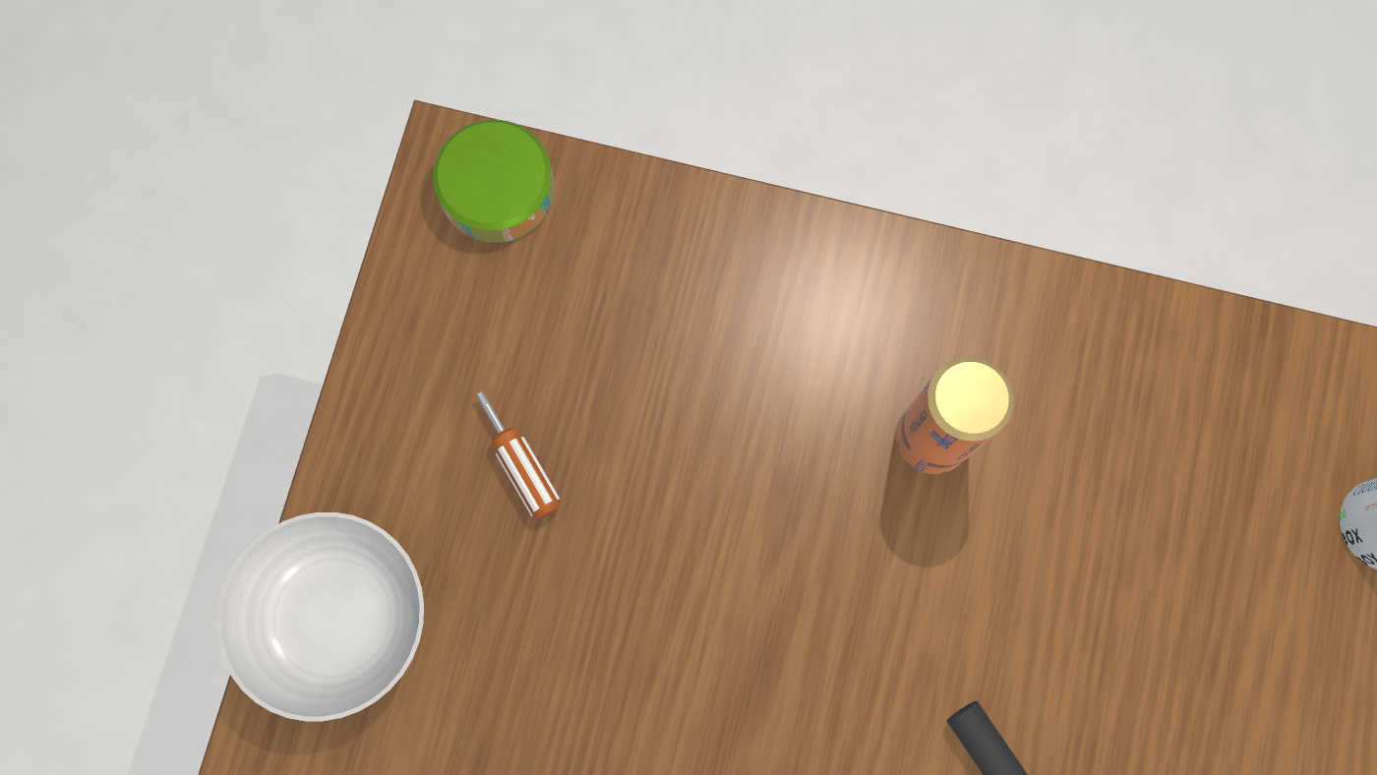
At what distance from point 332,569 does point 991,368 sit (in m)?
0.464

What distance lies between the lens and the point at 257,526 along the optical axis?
1568mm

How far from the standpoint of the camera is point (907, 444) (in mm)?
901

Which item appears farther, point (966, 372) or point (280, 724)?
point (280, 724)

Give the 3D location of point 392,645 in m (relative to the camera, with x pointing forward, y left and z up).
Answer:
(0.895, 0.200, -0.175)

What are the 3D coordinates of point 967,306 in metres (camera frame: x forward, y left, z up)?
(0.963, -0.203, 0.059)

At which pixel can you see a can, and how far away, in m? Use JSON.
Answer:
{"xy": [494, 181], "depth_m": 0.945}

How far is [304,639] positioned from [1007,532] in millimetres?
491

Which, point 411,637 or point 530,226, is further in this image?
point 530,226

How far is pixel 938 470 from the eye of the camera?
915 millimetres

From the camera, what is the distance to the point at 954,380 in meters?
0.812

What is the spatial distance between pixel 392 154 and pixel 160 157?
0.293 m

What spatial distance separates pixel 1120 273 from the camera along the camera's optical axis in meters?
0.969

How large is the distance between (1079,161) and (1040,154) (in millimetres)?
50

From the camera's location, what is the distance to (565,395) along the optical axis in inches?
37.24

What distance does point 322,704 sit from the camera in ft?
2.872

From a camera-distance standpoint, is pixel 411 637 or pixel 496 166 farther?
pixel 496 166

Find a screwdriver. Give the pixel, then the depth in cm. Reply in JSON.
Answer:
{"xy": [522, 467], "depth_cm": 91.2}

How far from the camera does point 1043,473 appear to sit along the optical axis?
93.5 centimetres
